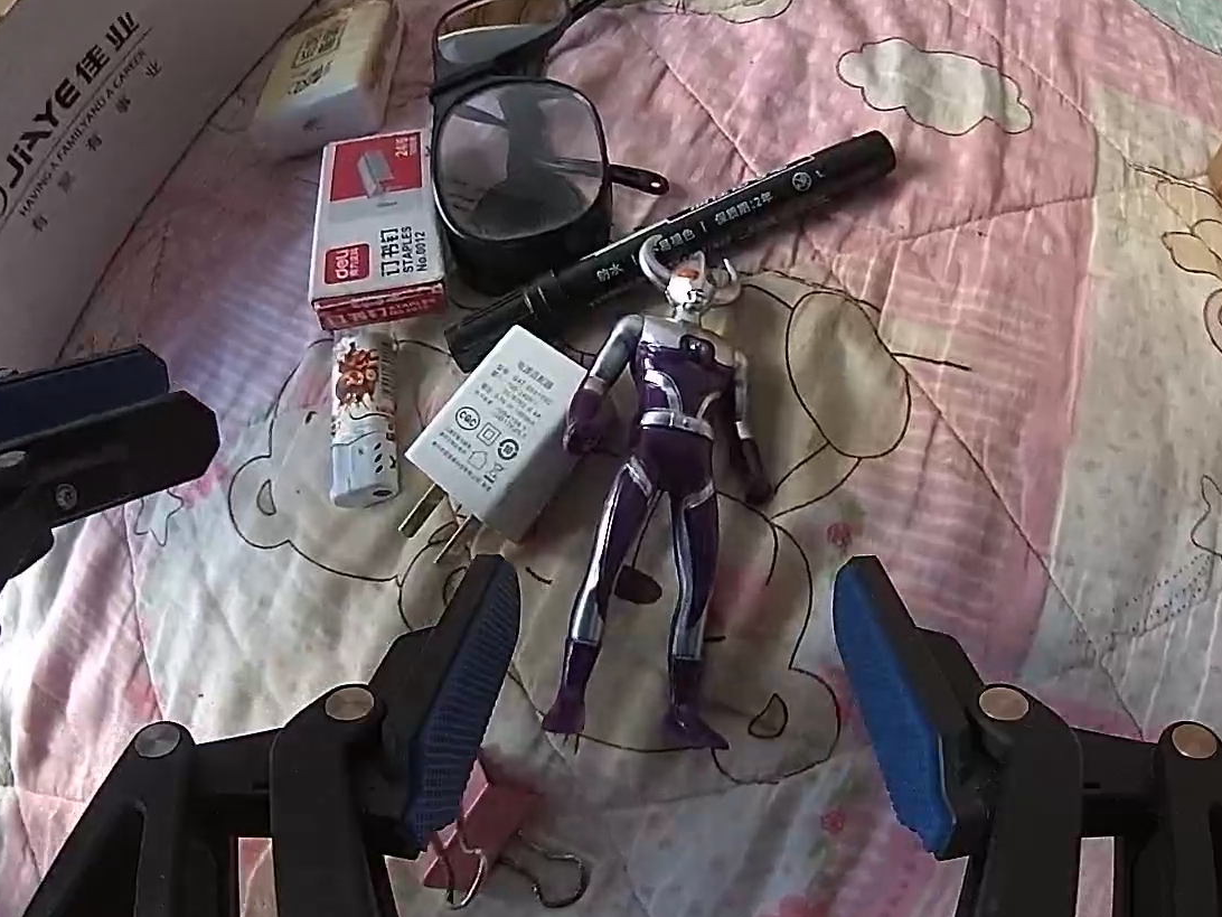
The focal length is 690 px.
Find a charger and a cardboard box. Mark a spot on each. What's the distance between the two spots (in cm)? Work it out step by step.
Charger: at (491, 452), depth: about 15.0 cm
Cardboard box: at (118, 109), depth: about 20.4 cm
Offset across the image: about 24.0 cm
Depth offset = 20.4 - 15.0 = 5.4 cm
Straight-line distance = sqrt(offset across the image^2 + depth offset^2) = sqrt(24.0^2 + 5.4^2) = 24.6 cm
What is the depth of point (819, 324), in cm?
17.3
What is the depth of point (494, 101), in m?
0.196
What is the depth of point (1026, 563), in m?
0.141
